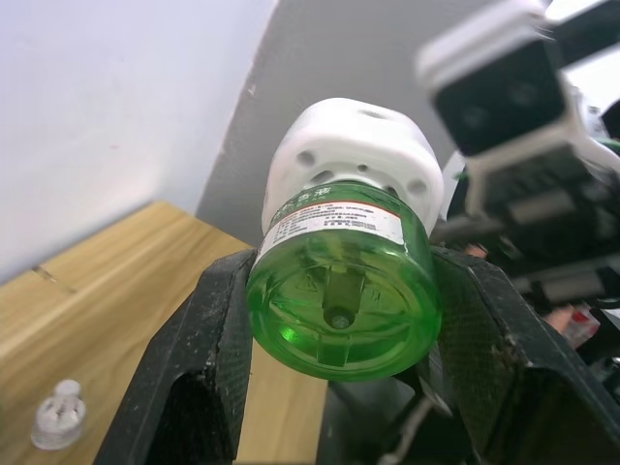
what depth is the green liquid bottle located at <342, 292> at
Report lengths in mm. Digits only. -> 85
In this picture, how far from the camera is the surface at <57, 326> (mm)? Digits only. -> 303
How far away from the viewer does the surface at <513, 193> sit (mm)? Digits only. -> 133
Which sits further from the lens, the surface at <566, 224> or the surface at <232, 300>? -> surface at <566, 224>
From where this photo was taken, how far away is the surface at <17, 344> (mm)? Digits only. -> 277
